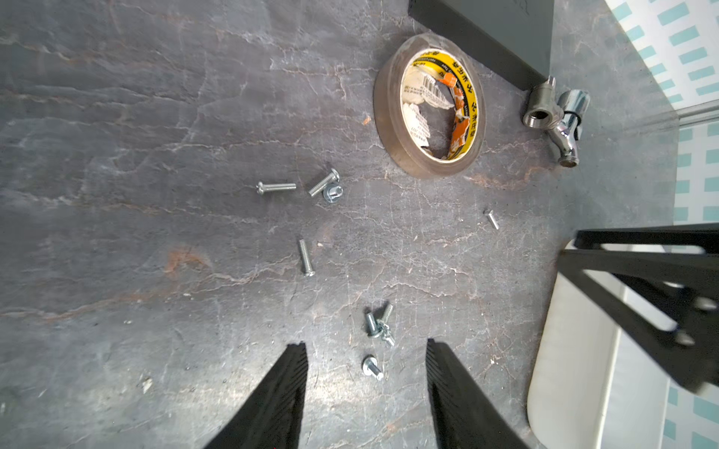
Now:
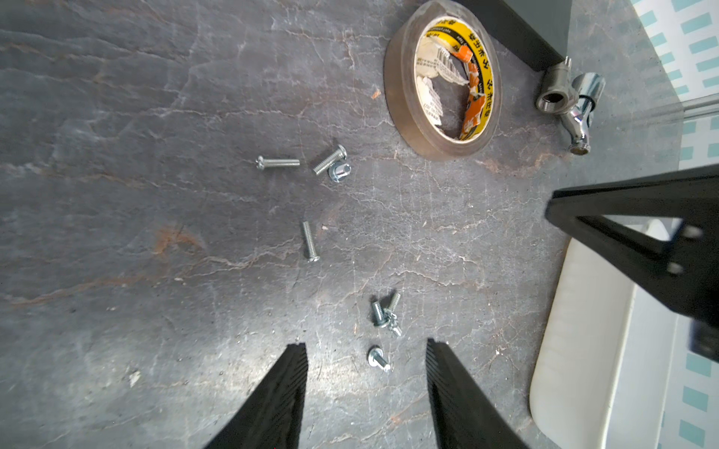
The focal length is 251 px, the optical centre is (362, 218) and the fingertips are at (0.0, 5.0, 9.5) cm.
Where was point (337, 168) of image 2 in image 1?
[330, 189]
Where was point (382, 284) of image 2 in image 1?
[375, 296]
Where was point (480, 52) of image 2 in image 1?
[464, 78]
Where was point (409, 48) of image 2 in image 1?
[395, 80]
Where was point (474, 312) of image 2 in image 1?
[467, 322]
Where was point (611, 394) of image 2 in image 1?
[604, 402]
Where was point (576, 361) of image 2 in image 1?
[571, 370]
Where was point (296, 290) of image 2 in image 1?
[294, 303]
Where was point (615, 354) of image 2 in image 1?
[607, 363]
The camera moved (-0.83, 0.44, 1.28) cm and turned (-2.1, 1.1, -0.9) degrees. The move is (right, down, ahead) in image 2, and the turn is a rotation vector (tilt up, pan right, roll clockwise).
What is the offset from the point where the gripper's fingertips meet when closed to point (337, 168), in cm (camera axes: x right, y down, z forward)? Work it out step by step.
Match in image 1: (330, 189)
Lens distortion: small, but non-square pixels can throw off triangulation
Depth ≈ 14.9 cm
Right of the camera ≈ -1.5 cm
Down from the camera ≈ -2.8 cm
From the fingertips = (right, down, depth) − fingertips = (-1.5, -2.8, 14.9) − (0.0, 5.0, 9.5) = (-1.5, -7.8, 5.4) cm
Between the fingers? no
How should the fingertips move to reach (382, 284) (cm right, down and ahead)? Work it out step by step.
Match in image 1: (375, 296)
Lens distortion: small
Without the rotation = (375, 296) rotated by (2.1, -1.1, 0.9) degrees = (369, 286)
Parallax in x = 369 − 382 = -13 px
Pixels from centre = 369 − 362 = 7 px
Depth = (focal length × move right − pixels from centre × move ahead) ÷ parallax = (251 × (-0.83) − 7 × 1.28) ÷ (-13) = (-208.33 − 8.96) ÷ (-13) = -217.29 ÷ (-13) = 16.7 cm
Right of the camera ≈ 1.3 cm
Down from the camera ≈ 4.1 cm
From the fingertips = (right, down, depth) − fingertips = (1.3, 4.1, 16.7) − (0.0, 5.0, 9.5) = (1.3, -0.9, 7.2) cm
Between the fingers? no
